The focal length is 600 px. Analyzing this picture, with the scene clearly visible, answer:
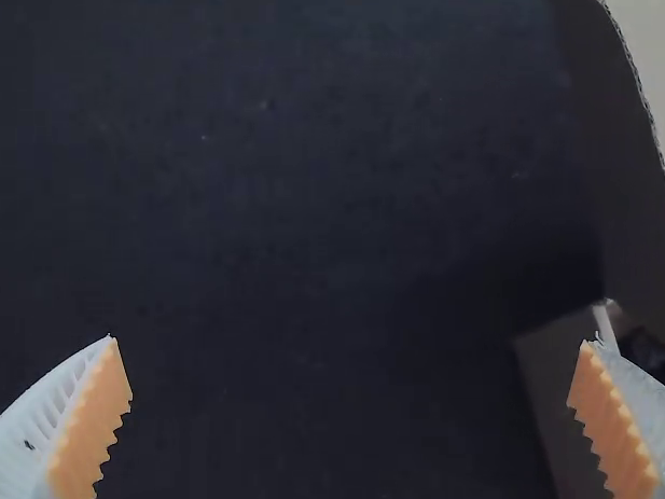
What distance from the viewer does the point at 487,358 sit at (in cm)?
27.8

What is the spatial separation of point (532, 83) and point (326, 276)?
172 mm

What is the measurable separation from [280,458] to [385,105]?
19.1cm

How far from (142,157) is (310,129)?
0.091 metres

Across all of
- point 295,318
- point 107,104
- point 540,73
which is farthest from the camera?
point 540,73

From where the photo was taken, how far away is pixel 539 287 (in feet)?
0.951

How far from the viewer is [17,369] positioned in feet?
0.850

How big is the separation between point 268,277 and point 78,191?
0.378 feet

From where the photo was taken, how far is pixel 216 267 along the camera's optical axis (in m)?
0.282

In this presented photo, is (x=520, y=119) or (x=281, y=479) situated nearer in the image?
(x=281, y=479)

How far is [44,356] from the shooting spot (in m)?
0.263

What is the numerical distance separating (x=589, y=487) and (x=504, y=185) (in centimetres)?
16.6

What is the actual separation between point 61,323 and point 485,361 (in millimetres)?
212

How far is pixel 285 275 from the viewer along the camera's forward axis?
28.4 cm

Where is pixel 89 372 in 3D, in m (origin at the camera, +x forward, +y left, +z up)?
(0.117, 0.053, -0.027)

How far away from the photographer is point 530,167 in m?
0.310

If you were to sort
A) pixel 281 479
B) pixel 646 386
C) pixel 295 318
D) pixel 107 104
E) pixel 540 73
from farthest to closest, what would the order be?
1. pixel 540 73
2. pixel 107 104
3. pixel 295 318
4. pixel 281 479
5. pixel 646 386

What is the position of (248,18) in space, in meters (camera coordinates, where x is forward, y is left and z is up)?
(0.327, 0.051, 0.137)

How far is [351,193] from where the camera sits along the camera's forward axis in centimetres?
29.8

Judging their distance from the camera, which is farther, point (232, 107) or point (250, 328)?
point (232, 107)

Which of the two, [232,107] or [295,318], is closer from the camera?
[295,318]

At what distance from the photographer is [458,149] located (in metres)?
0.310

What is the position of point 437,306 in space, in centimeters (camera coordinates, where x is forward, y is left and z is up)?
(28.4, -5.0, -2.8)
